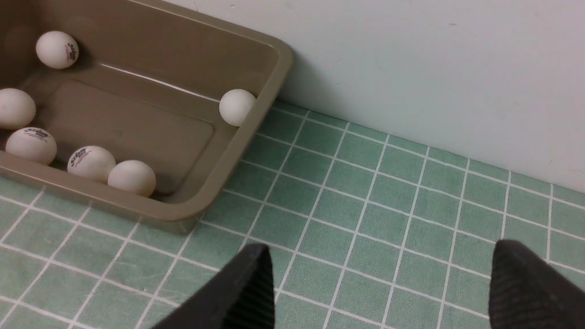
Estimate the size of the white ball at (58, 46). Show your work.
Actual size: about 4.0 cm
Endpoints: (47, 66), (66, 34)
Size in pixels = sqrt((66 - 47)^2 + (66 - 34)^2) = 37 px
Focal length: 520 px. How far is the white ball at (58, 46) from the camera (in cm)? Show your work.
Depth = focal length * actual size / size in pixels = 520 * 4.0 / 37 = 56.2 cm
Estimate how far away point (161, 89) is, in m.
0.589
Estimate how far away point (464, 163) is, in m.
0.603
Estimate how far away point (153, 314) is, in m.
0.436
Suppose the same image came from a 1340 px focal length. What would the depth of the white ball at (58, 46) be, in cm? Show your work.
Depth = focal length * actual size / size in pixels = 1340 * 4.0 / 37 = 144.9 cm
